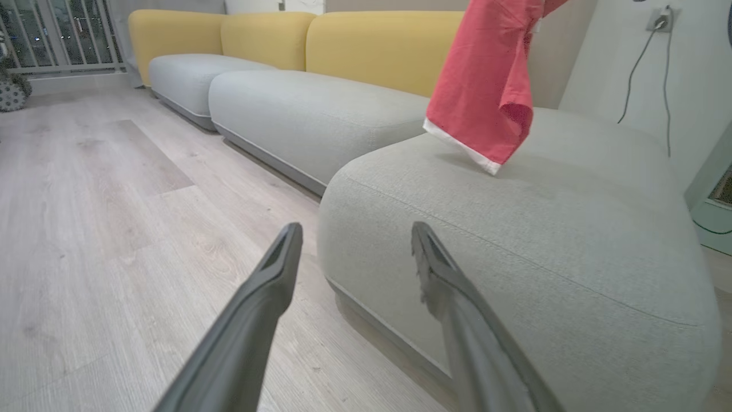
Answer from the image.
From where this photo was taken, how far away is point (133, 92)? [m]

Maybe 2.533m.

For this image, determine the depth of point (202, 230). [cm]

87.3cm.

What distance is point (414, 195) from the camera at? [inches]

Estimated at 16.9in.

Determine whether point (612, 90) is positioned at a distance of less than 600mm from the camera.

No.

